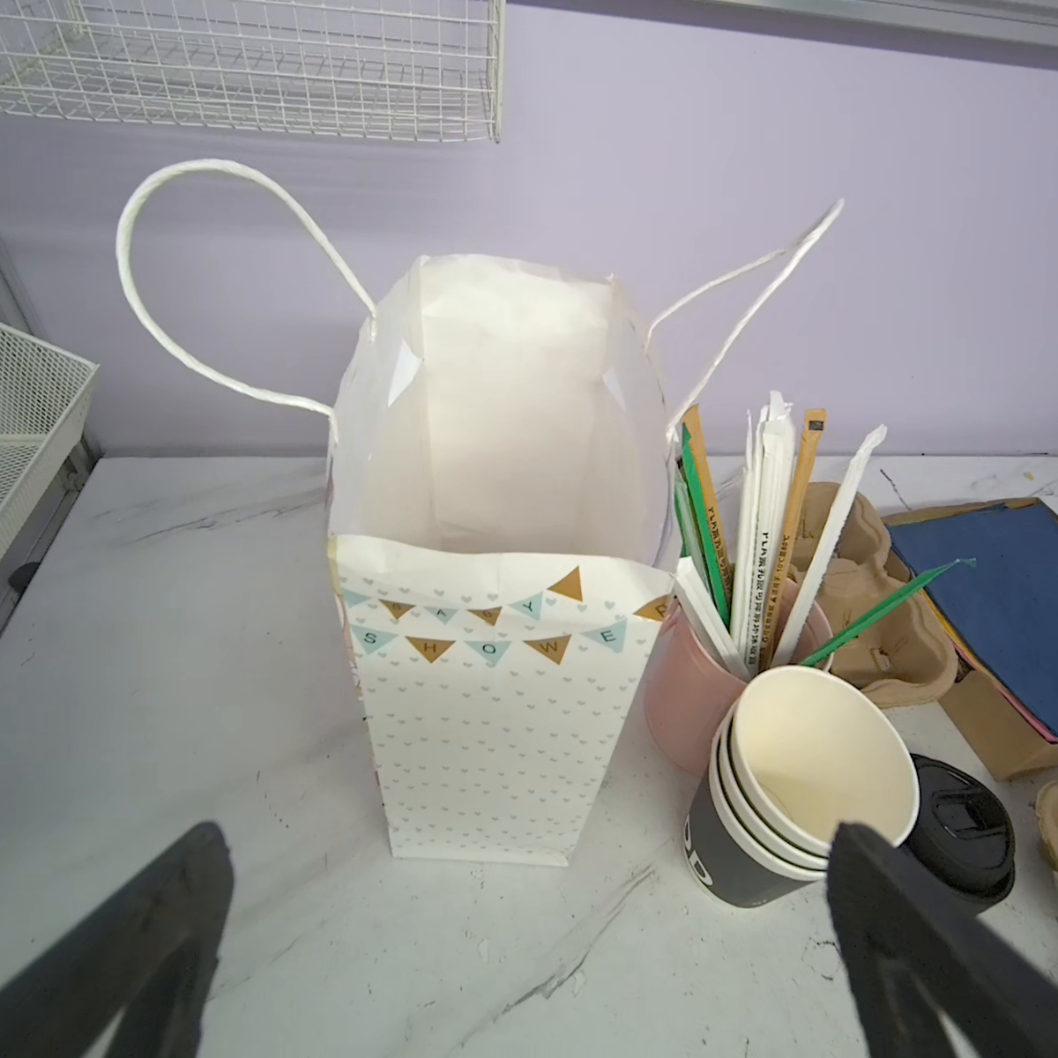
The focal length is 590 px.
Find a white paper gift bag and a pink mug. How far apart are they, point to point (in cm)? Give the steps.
White paper gift bag: pixel (502, 424), depth ~ 40.0 cm
Pink mug: pixel (690, 692), depth ~ 38.2 cm
Difference in the image plane ~ 20.4 cm
Depth difference = 40.0 - 38.2 = 1.8 cm
Straight-line distance = sqrt(difference in the image plane**2 + depth difference**2) = sqrt(20.4**2 + 1.8**2) = 20.5 cm
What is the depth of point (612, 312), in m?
0.341
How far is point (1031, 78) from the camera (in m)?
0.482
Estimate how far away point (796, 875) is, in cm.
29.3
